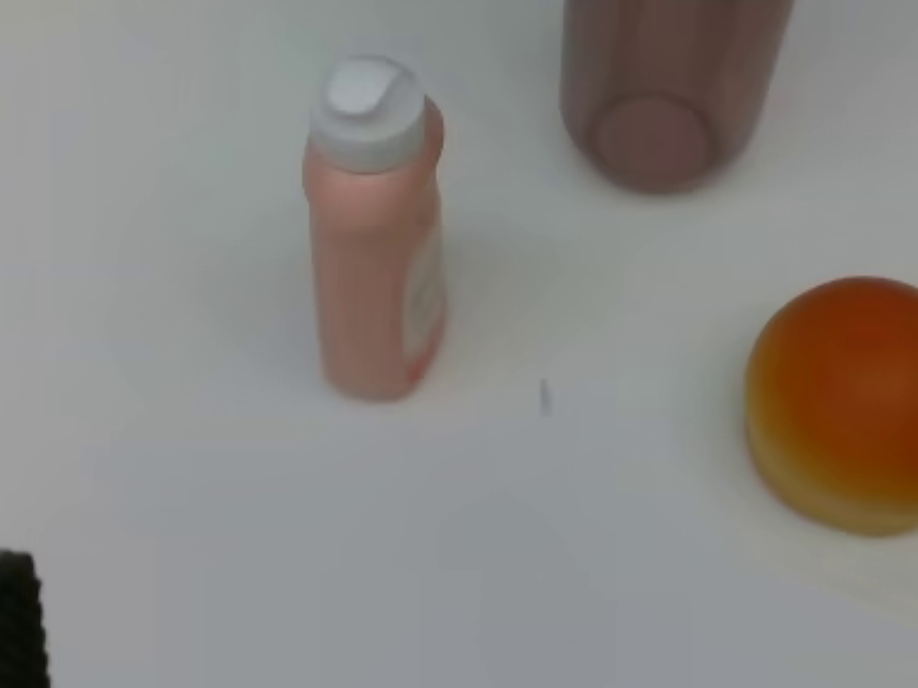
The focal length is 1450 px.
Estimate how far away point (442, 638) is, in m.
0.378
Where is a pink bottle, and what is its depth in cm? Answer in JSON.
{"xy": [375, 140], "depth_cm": 33.2}
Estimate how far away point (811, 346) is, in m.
0.381
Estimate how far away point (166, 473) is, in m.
0.403
